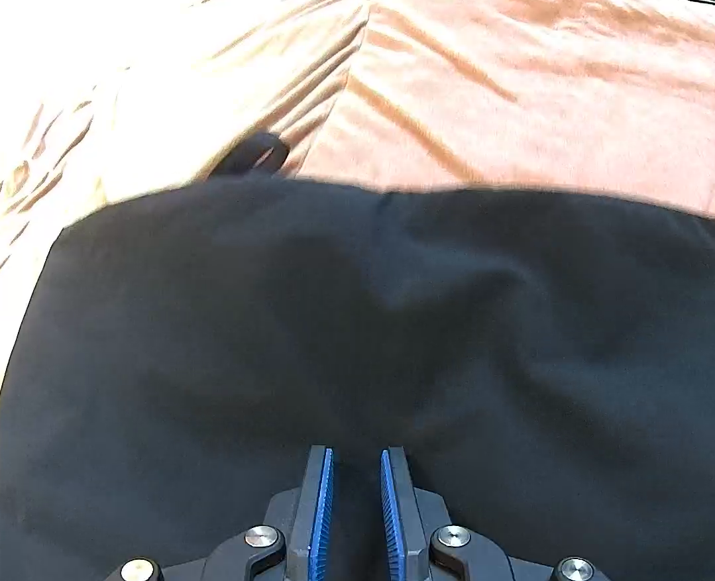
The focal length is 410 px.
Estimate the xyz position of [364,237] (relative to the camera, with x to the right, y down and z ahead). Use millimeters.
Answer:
(2, -17, 136)

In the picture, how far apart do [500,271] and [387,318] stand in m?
0.04

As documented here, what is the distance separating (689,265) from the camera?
4.43 inches

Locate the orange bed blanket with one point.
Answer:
(527, 74)

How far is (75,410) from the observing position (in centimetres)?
13.8

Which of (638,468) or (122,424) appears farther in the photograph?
(122,424)

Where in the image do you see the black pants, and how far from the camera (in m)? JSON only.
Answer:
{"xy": [427, 339], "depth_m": 0.121}

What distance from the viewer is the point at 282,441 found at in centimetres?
12.1

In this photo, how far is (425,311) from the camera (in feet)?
0.40

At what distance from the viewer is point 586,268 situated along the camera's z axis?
0.12m

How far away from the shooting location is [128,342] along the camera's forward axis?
144mm

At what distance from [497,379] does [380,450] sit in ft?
0.13

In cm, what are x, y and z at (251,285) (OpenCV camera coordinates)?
(-3.5, -0.2, 13.7)

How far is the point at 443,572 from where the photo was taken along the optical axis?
0.07 m

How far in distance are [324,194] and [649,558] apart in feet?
0.51

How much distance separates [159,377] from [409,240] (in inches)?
3.84

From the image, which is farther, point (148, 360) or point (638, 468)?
point (148, 360)

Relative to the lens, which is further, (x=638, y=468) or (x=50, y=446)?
(x=50, y=446)

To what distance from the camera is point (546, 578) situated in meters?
0.06
